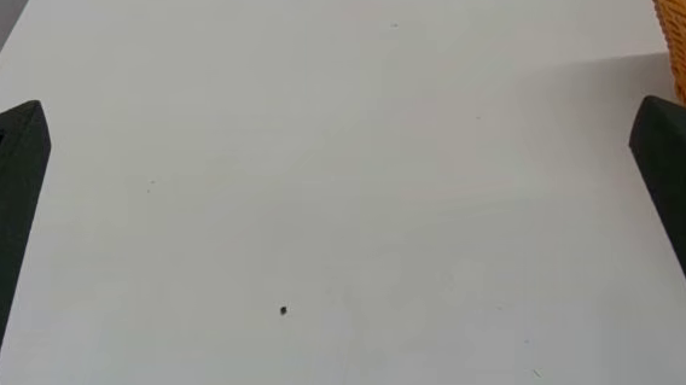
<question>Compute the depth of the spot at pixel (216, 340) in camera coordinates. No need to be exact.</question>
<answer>0.36 m</answer>
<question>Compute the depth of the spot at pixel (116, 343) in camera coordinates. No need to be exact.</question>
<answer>0.36 m</answer>
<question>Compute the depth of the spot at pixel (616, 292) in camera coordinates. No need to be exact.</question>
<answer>0.36 m</answer>
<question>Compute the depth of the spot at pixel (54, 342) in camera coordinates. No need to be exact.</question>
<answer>0.37 m</answer>
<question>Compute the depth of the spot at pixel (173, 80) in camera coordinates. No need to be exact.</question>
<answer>0.52 m</answer>
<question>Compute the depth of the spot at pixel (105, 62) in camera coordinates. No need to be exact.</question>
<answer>0.54 m</answer>
